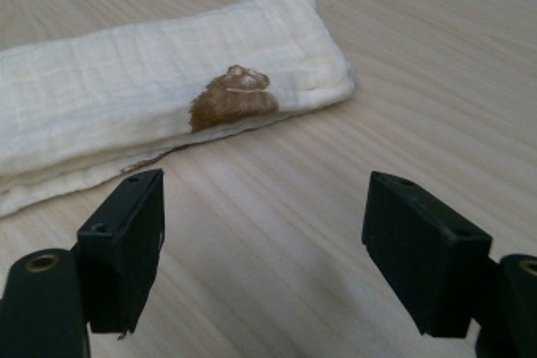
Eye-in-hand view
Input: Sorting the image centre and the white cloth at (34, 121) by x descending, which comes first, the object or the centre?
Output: the centre
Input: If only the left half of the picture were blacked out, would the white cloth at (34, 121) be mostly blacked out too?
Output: yes
